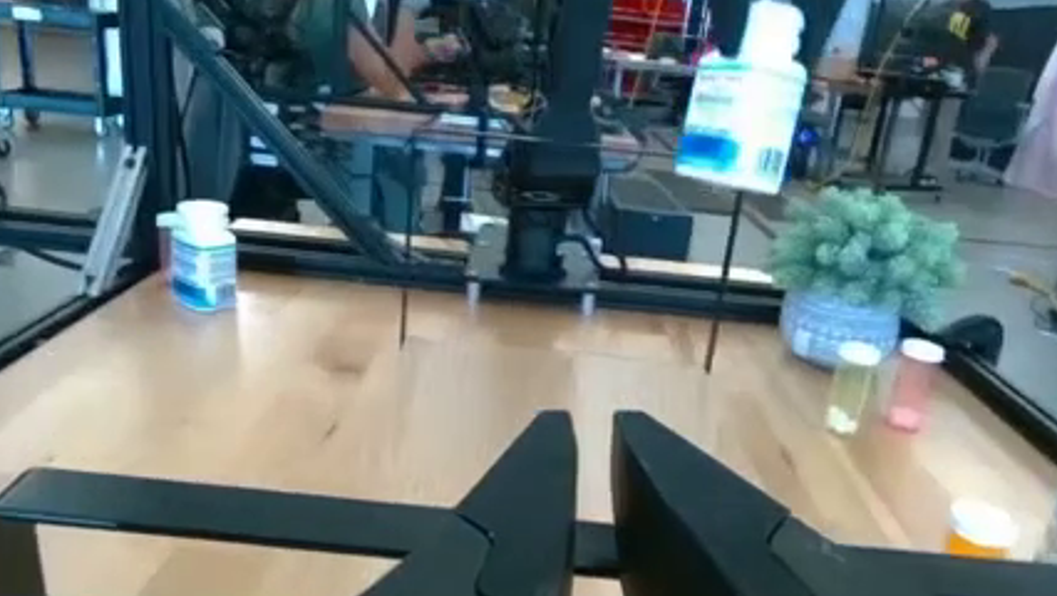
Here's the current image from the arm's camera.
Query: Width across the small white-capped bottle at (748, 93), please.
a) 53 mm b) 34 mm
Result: a
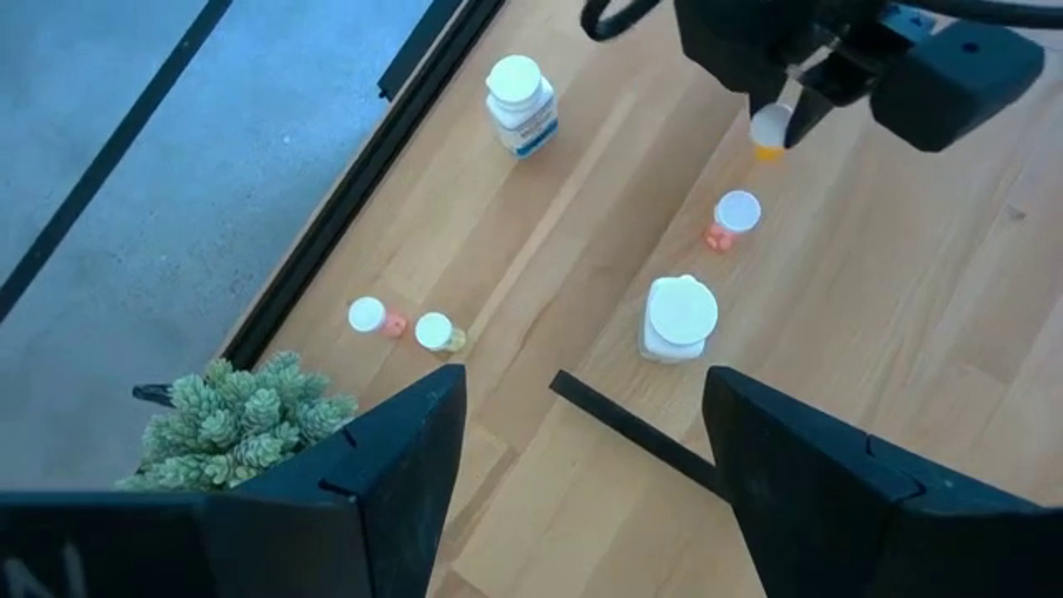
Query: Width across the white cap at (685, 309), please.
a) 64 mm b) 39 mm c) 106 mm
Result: b
